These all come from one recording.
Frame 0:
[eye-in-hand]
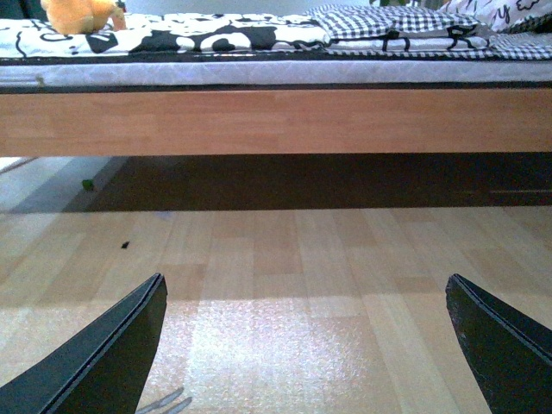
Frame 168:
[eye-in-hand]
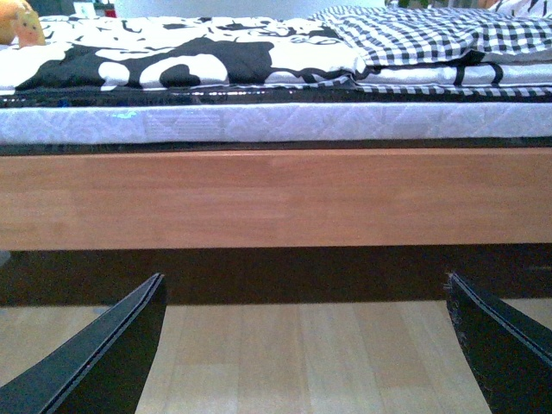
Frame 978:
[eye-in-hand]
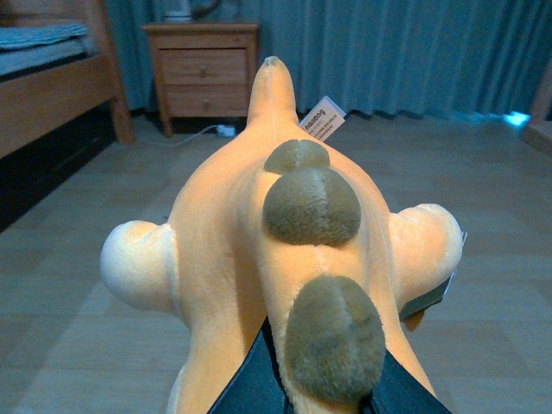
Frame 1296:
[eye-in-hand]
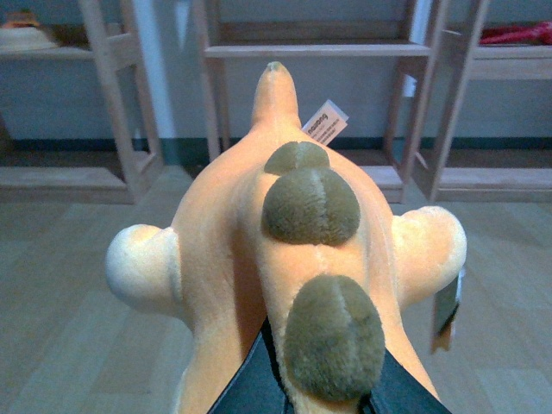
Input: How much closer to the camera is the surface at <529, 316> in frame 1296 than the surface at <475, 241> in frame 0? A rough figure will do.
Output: 254 mm
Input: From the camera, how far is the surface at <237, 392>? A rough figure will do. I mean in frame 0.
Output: 631 mm
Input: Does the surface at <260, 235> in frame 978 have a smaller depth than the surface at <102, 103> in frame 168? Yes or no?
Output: Yes
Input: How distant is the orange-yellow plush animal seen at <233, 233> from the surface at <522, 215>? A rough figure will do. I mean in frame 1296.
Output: 1273 mm
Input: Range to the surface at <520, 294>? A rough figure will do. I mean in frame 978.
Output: 825 mm
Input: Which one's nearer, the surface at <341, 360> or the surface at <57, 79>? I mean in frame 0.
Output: The surface at <341, 360>
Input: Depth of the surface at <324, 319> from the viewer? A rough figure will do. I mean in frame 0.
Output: 791 mm
